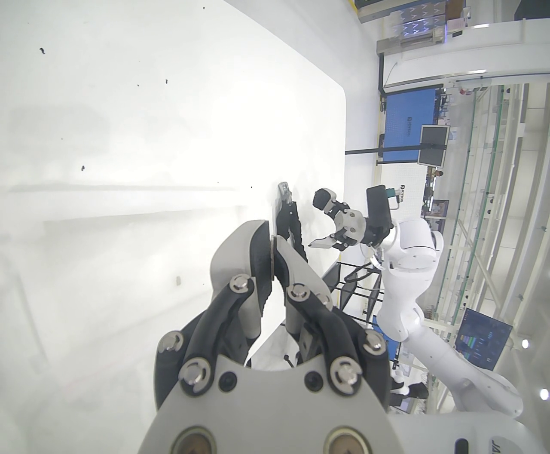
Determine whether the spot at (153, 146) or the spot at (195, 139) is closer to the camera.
the spot at (153, 146)

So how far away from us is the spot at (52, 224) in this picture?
about 6 inches

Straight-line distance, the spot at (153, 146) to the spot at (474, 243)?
about 250 inches

